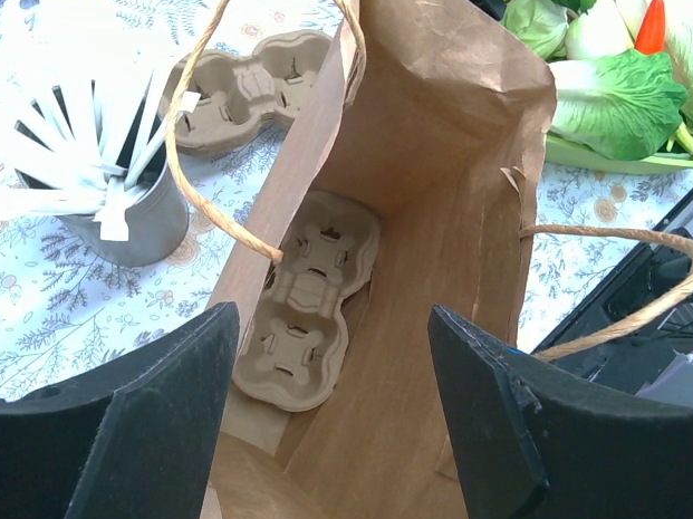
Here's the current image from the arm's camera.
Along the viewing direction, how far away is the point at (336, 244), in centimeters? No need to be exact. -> 47 centimeters
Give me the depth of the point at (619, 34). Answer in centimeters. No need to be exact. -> 52 centimeters
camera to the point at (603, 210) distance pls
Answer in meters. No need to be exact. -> 0.61 meters
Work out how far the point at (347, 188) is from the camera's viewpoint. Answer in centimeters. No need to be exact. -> 43 centimeters
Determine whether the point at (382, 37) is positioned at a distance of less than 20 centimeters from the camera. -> no
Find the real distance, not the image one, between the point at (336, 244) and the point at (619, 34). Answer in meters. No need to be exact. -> 0.42 meters
